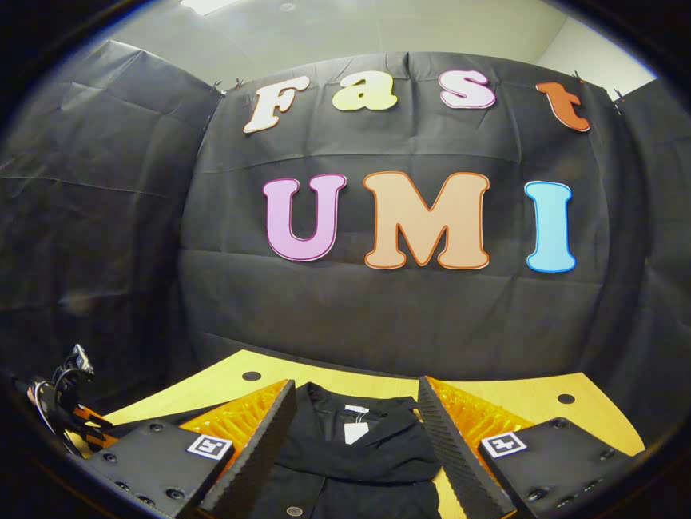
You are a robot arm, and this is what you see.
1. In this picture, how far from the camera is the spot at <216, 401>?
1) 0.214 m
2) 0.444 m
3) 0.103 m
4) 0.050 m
2) 0.444 m
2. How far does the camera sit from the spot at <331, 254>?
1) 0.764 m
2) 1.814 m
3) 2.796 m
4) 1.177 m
1) 0.764 m
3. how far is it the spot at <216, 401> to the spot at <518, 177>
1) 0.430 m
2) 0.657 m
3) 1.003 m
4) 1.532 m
3) 1.003 m
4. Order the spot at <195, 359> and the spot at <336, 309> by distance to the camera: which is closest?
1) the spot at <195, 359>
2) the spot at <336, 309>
2) the spot at <336, 309>
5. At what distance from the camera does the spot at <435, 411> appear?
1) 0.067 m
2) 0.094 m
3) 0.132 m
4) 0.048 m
2) 0.094 m
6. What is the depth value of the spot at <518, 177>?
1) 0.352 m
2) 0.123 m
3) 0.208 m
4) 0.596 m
4) 0.596 m
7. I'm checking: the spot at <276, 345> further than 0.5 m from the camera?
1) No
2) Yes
2) Yes
